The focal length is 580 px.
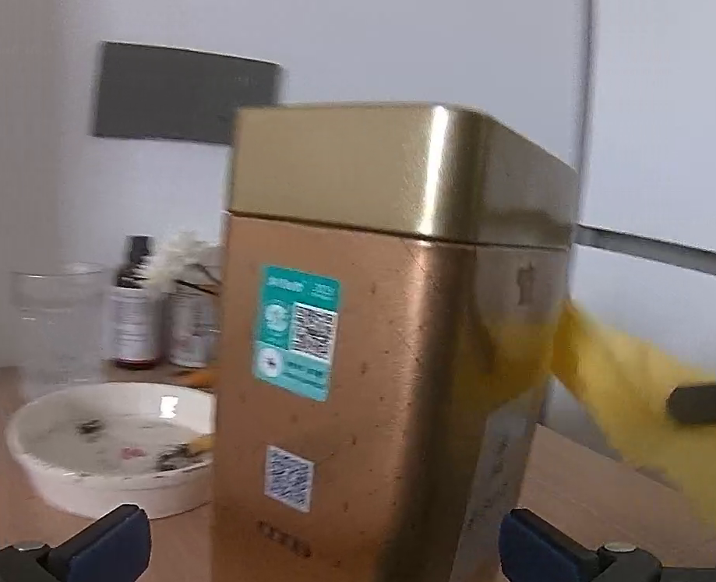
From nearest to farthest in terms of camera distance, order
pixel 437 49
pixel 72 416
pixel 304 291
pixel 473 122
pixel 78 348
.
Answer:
pixel 473 122, pixel 304 291, pixel 72 416, pixel 78 348, pixel 437 49

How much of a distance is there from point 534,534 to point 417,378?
1.66 inches

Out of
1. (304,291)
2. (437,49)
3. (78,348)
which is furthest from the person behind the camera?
(437,49)

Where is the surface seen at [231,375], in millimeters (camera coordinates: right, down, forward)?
(-33, 22, 149)

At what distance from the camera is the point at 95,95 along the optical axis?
46.6 cm

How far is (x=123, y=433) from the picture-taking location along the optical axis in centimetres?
33.0

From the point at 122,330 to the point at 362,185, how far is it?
41.3cm

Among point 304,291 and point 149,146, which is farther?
point 149,146

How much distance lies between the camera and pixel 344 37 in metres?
0.598

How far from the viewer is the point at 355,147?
0.122 metres

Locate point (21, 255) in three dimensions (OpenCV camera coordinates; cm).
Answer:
(-29.2, -3.9, 45.1)

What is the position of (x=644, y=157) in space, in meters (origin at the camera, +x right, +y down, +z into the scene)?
(0.371, -0.183, 0.683)

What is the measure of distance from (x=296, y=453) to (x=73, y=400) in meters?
0.267

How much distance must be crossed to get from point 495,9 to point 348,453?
2.397 ft

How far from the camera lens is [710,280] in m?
0.610

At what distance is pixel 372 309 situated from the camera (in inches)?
5.01

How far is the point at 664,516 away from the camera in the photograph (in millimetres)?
297

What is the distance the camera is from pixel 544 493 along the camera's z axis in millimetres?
325

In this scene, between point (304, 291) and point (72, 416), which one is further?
point (72, 416)

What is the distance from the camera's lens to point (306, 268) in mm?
134

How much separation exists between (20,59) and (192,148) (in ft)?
0.619

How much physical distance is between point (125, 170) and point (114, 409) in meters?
0.245

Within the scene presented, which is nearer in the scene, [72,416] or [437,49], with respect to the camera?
[72,416]
